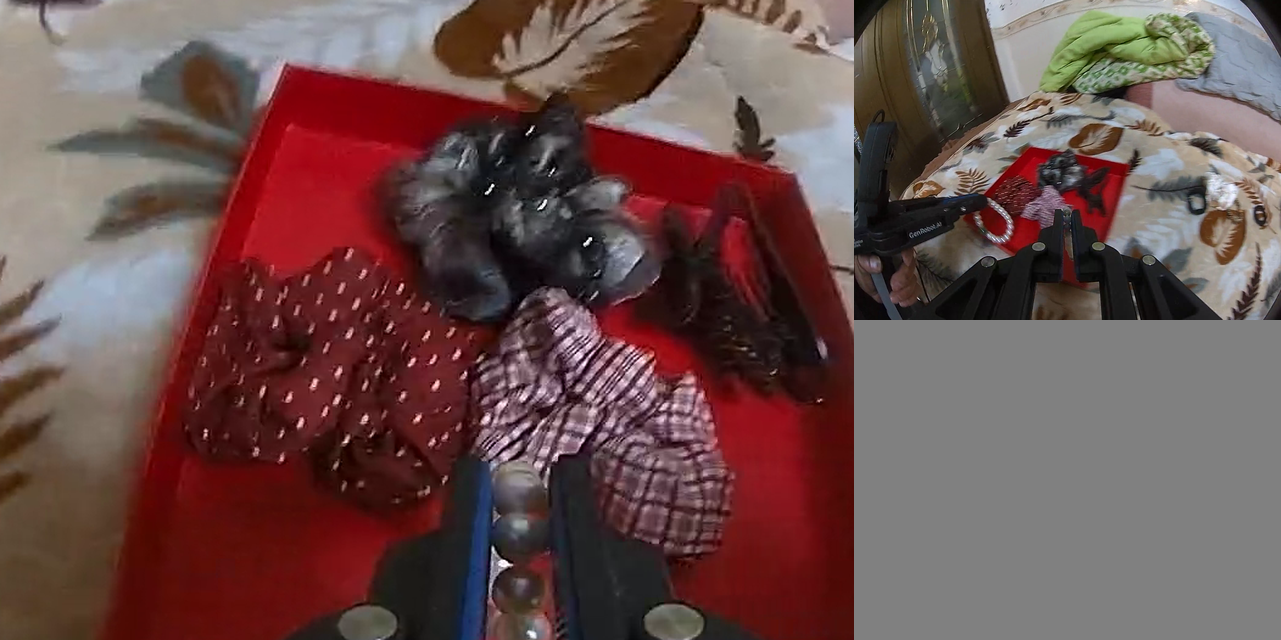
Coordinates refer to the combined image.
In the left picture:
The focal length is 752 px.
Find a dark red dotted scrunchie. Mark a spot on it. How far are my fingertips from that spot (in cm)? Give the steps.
Where the fingertips would meet: at (520, 481), depth ≈ 13.1 cm
Dark red dotted scrunchie: at (328, 370), depth ≈ 20.7 cm
Forward = object depth - fingertip depth = 20.7 - 13.1 = 7.6 cm
Right of the fingertips ≈ -5.4 cm
Down from the fingertips ≈ -1.1 cm
Total distance = sqrt(forward^2 + right^2 + down^2) = sqrt(7.6^2 + (-5.4)^2 + (-1.1)^2) = 9.4 cm
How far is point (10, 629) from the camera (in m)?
0.150
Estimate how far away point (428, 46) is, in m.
0.380
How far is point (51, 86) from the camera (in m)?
0.295
